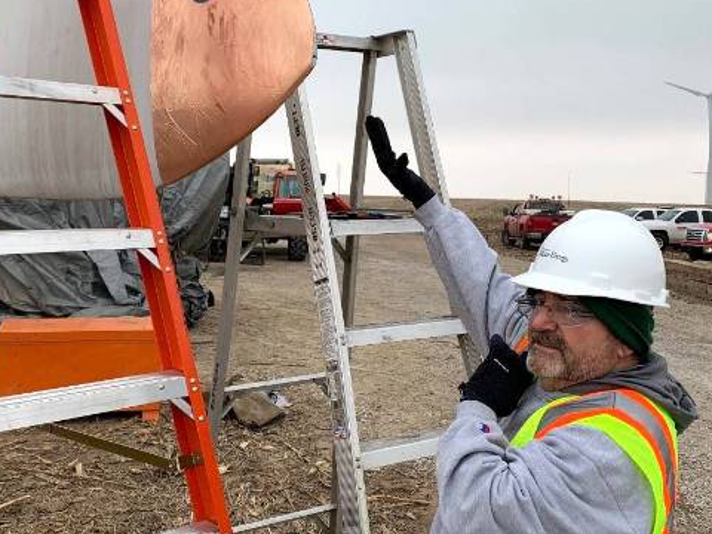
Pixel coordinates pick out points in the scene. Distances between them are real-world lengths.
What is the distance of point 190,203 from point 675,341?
26.9 ft

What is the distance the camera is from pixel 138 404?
86.0 inches

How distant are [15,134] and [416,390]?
701cm

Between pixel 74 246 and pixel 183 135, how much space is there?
964 mm

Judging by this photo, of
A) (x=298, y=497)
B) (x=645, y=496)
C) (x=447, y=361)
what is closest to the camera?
(x=645, y=496)

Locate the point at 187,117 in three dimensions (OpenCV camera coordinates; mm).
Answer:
(-631, -558, 2932)

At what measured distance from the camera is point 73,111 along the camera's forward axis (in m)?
3.03

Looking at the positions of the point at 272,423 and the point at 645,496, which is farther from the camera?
the point at 272,423

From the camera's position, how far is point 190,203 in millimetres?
13050

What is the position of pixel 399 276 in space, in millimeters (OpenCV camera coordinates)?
(1211, 256, 22525)

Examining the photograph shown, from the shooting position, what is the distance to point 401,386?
9.78 metres

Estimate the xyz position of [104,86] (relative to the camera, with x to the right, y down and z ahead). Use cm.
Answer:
(-74, -53, 230)

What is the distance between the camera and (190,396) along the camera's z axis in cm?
229

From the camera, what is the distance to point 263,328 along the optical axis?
13.1 metres

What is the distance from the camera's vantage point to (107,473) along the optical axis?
6434 millimetres

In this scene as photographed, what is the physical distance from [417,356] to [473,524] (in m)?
9.89

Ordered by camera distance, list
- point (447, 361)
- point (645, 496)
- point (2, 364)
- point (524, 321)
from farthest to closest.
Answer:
point (447, 361), point (2, 364), point (524, 321), point (645, 496)

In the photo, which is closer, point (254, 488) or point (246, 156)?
point (246, 156)

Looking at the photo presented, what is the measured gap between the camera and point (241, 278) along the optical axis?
18907 millimetres

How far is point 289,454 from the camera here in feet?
22.9

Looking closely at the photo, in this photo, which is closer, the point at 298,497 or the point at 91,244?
the point at 91,244

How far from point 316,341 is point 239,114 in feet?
30.9

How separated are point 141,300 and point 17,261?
1847 millimetres
